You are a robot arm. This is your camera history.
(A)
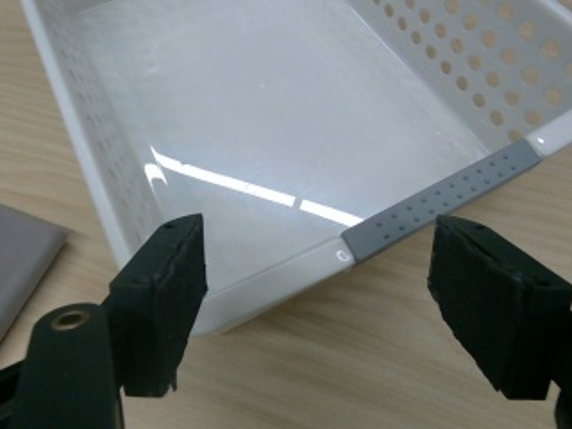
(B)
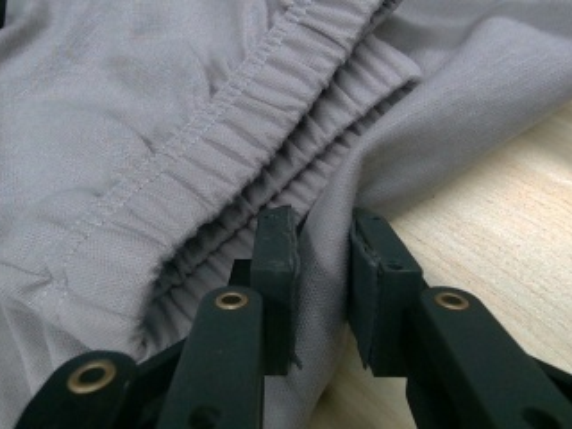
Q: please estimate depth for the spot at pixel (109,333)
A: 70 mm
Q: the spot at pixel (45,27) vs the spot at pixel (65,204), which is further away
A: The spot at pixel (45,27)
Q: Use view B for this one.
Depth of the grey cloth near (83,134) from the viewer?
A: 101 mm
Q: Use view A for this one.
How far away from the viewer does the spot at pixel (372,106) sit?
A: 253 mm
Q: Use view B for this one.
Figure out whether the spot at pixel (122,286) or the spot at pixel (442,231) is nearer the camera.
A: The spot at pixel (122,286)
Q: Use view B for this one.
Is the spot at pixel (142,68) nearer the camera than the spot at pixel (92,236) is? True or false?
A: False
